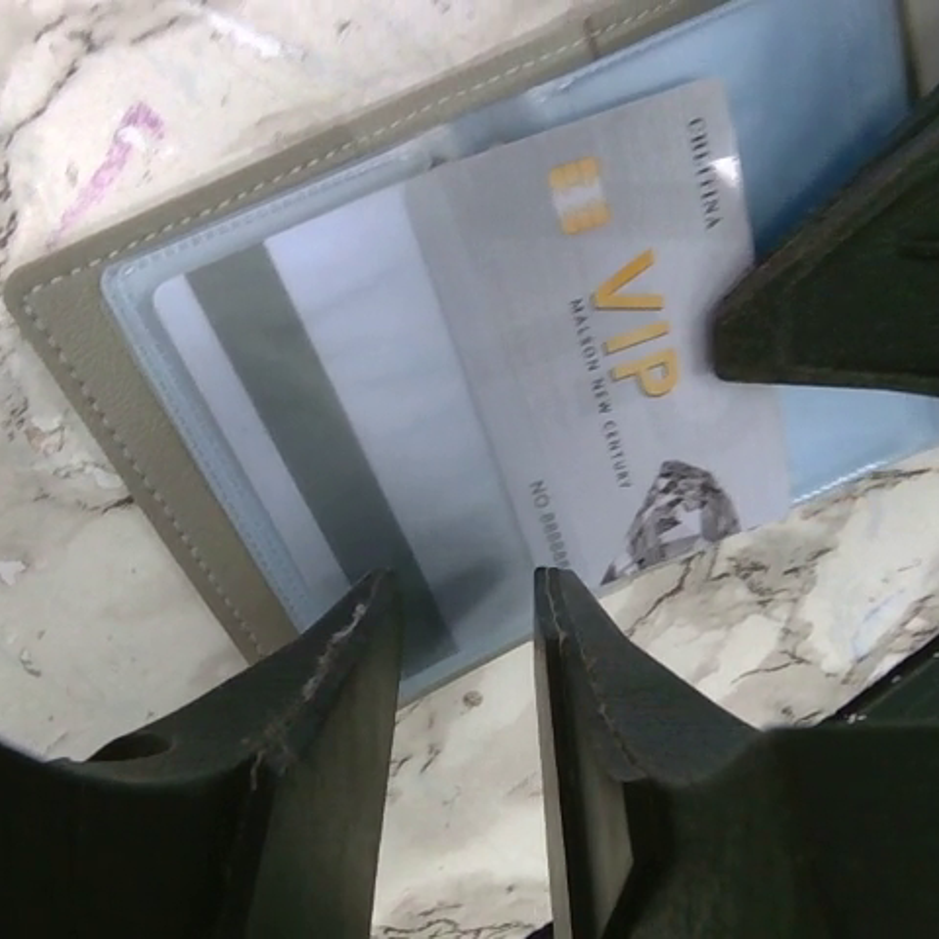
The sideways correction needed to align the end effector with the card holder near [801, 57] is 0.059 meters right.
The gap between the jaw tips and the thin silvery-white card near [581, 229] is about 0.064 meters.
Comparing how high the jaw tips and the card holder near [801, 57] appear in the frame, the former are lower.
